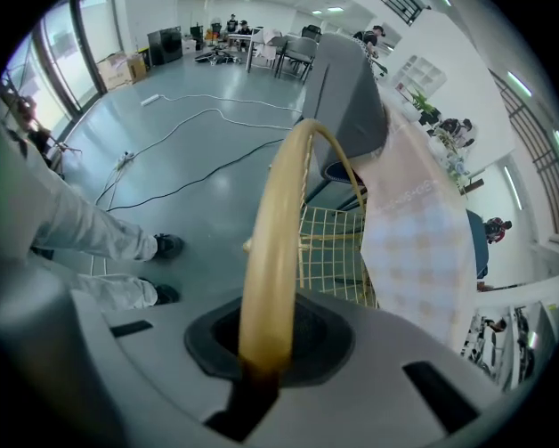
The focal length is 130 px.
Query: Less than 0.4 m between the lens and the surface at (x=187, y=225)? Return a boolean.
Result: False
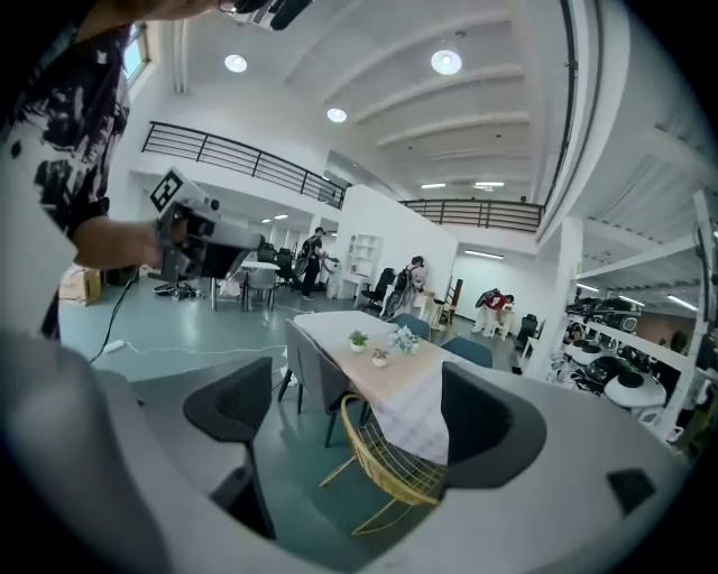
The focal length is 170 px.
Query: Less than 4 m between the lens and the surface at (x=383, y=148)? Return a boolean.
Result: False
